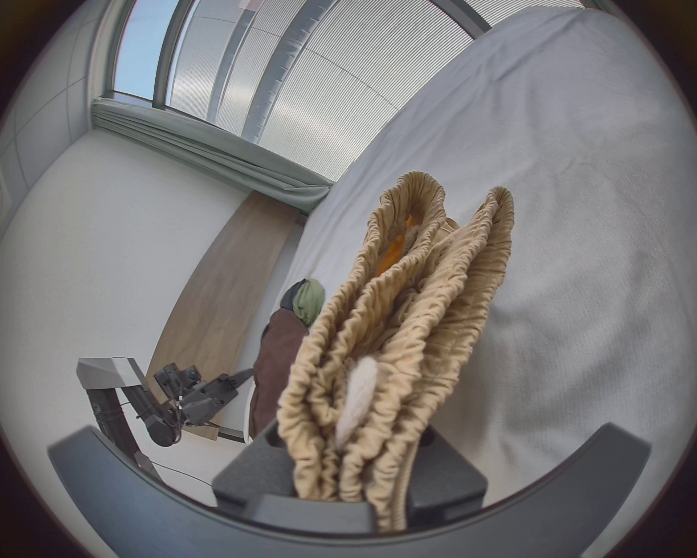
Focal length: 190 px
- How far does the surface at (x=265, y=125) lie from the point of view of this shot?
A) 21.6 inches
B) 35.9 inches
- B
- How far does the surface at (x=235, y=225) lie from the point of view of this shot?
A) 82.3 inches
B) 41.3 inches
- B
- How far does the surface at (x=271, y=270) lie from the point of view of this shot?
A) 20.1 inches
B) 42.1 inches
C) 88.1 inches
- B
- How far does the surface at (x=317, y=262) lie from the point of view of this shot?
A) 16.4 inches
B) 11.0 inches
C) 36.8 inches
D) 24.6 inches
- D
